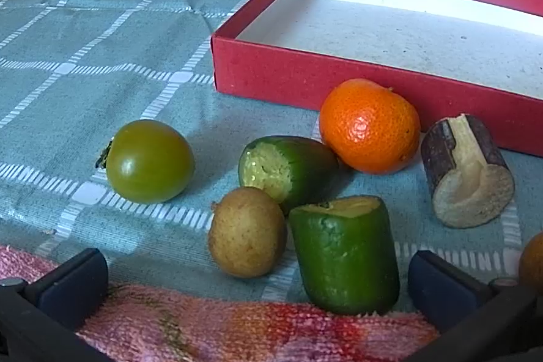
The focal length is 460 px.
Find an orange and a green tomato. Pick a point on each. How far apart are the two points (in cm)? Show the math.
Orange: at (367, 123), depth ≈ 17.4 cm
Green tomato: at (147, 162), depth ≈ 16.9 cm
Gap across the image ≈ 8.6 cm
Depth gap = 17.4 − 16.9 = 0.5 cm
Total distance = √(gap across the image² + depth gap²) = √(8.6² + 0.5²) = 8.6 cm
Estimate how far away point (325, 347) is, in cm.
11.5
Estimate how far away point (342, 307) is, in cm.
12.9
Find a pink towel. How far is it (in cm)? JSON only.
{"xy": [160, 333], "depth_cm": 11.7}
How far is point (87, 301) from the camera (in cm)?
11.9
